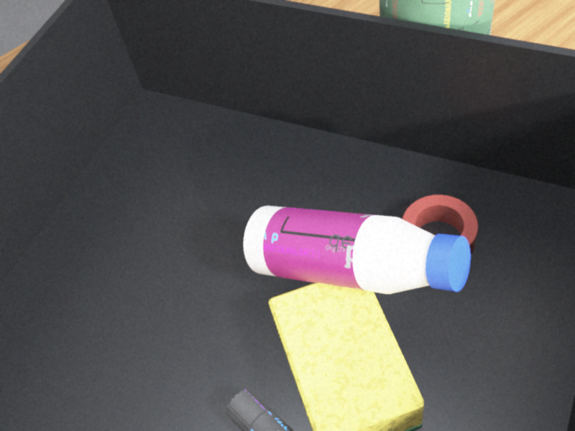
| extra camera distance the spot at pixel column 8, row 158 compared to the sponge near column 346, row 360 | 8 cm |
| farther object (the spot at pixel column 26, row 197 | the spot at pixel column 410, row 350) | The spot at pixel column 26, row 197 |
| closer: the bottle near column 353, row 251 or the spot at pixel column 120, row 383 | The bottle near column 353, row 251 |
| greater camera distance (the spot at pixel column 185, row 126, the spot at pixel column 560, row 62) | The spot at pixel column 185, row 126 |
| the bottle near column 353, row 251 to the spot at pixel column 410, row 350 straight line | 9 cm |
